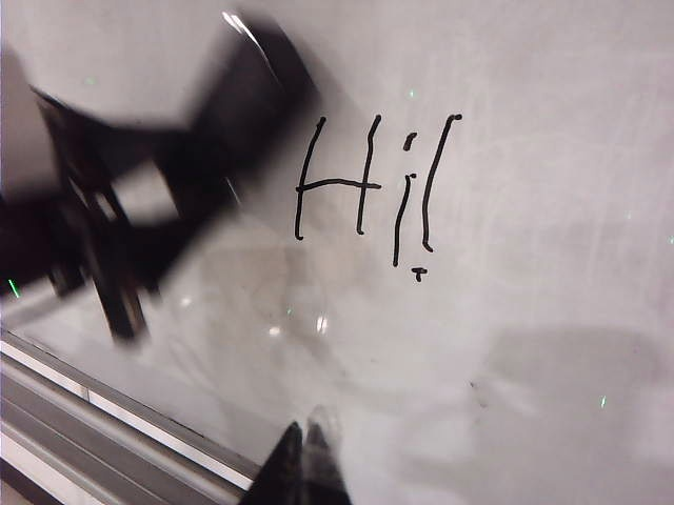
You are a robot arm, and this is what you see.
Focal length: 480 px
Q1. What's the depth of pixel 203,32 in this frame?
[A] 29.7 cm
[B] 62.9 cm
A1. A

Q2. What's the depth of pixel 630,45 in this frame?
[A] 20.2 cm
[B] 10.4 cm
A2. A

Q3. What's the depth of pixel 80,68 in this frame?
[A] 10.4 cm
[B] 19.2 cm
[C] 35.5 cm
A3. C

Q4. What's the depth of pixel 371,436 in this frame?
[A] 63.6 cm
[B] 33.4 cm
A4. B

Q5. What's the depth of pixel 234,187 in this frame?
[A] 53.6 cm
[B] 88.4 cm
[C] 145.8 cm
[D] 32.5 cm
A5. D

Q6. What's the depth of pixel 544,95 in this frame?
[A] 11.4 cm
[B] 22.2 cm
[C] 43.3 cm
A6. B

